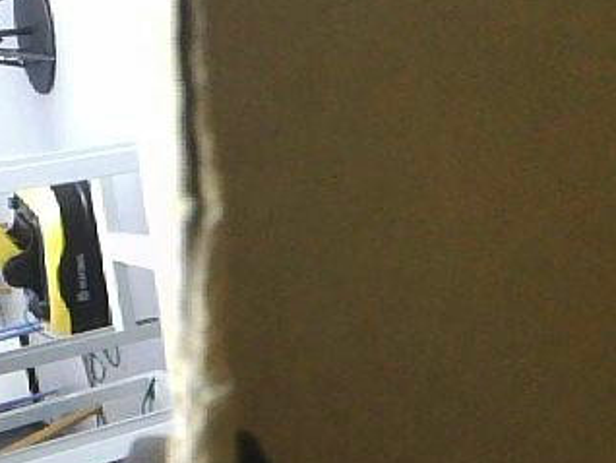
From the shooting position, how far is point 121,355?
3065mm

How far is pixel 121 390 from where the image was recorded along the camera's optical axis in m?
2.727

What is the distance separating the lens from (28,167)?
1.738m

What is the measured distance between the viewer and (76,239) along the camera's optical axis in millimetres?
2966

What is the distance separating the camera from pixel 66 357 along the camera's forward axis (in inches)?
108.26

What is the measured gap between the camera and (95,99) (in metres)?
2.916

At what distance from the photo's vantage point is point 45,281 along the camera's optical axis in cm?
325.1

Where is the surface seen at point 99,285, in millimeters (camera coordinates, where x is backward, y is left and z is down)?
(-2972, 656, 172)

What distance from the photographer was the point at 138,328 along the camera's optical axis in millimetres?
2833

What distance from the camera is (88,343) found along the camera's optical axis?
9.116 ft

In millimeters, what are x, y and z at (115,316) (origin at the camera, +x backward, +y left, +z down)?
(-2846, 580, 258)
